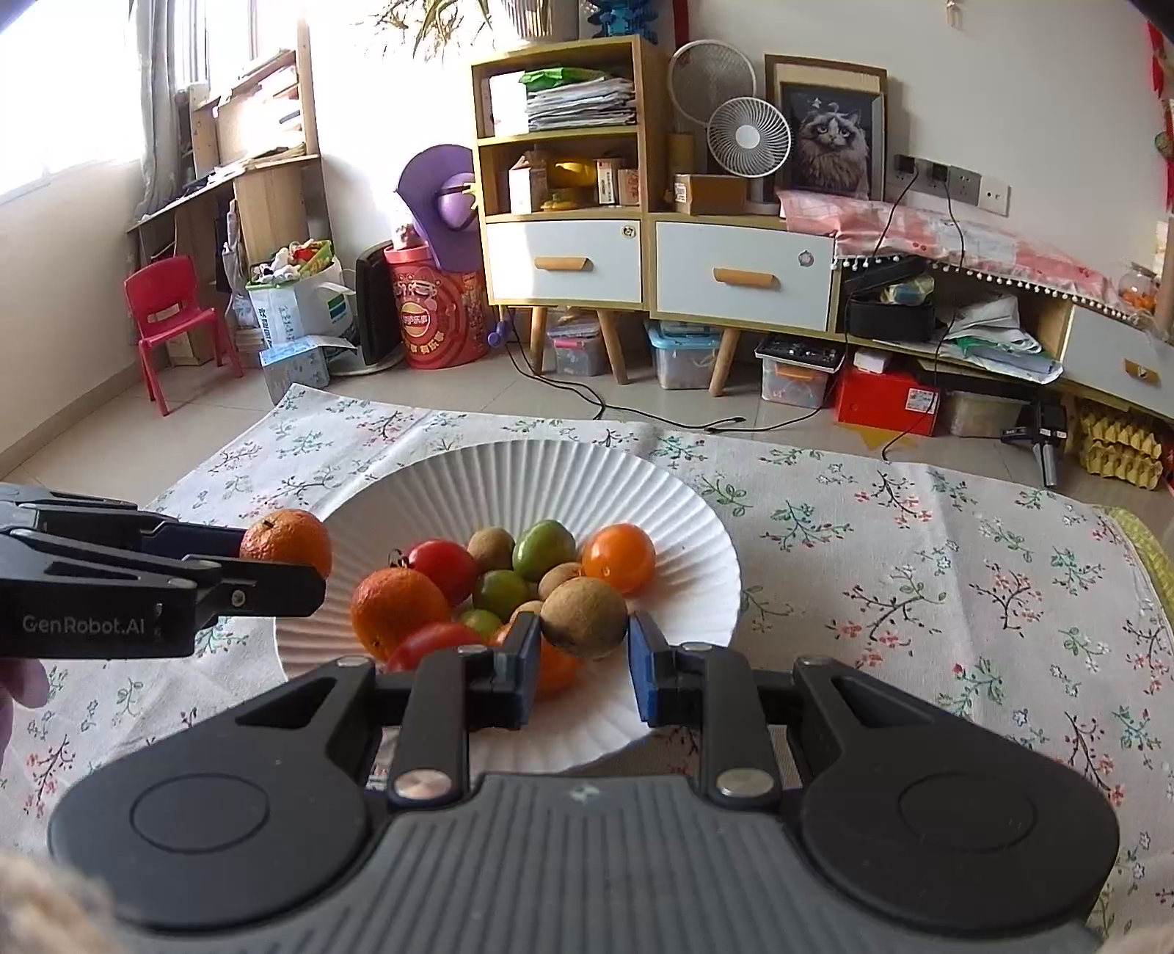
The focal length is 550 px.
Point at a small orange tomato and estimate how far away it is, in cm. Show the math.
Position in the image: (621, 555)
Edges: (589, 539), (653, 572)
Apparent size = √((653 − 589)² + (572 − 539)²) = 72 px
Actual size ≈ 3.2 cm
Distance from the camera = focal length × actual size ÷ apparent size = 550 × 3.2 ÷ 72 = 24.4 cm
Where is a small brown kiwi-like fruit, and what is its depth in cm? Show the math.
Position in the image: (585, 614)
Edges: (573, 654), (596, 579)
Apparent size = √((596 − 573)² + (654 − 579)²) = 78 px
Actual size ≈ 2.0 cm
Distance from the camera = focal length × actual size ÷ apparent size = 550 × 2.0 ÷ 78 = 14.1 cm
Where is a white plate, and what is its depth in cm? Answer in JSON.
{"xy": [511, 485], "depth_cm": 30.9}
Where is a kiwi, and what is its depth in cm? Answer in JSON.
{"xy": [491, 544], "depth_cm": 26.6}
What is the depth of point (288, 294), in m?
1.358
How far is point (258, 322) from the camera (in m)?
1.522
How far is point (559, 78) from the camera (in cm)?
85.9
